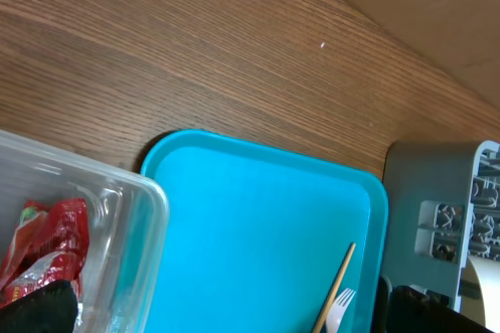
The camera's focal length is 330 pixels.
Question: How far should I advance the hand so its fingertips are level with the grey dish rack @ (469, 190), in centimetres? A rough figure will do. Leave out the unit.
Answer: 22

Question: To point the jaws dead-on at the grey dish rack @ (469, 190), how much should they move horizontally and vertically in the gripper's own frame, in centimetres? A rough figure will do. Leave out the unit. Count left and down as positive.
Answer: -24, 8

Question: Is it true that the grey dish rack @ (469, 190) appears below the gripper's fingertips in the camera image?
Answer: no

